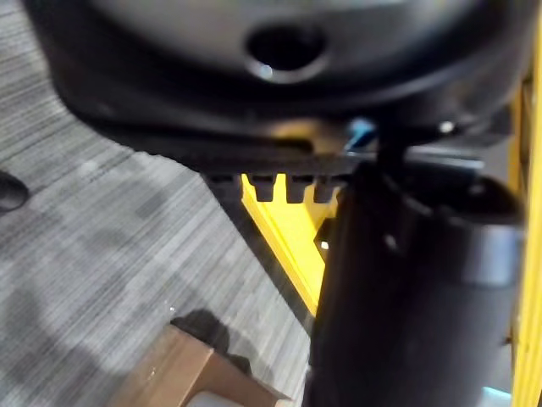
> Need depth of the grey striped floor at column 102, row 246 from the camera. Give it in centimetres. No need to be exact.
I'd say 58 cm.
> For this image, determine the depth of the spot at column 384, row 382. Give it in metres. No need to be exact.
The spot at column 384, row 382 sits about 0.06 m away.
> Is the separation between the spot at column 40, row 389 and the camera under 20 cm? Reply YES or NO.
NO
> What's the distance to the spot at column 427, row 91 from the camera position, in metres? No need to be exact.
I'd estimate 0.04 m.
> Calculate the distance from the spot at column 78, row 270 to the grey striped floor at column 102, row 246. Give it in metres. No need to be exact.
Straight line: 0.07 m.
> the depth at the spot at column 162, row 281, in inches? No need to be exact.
27 in or so.
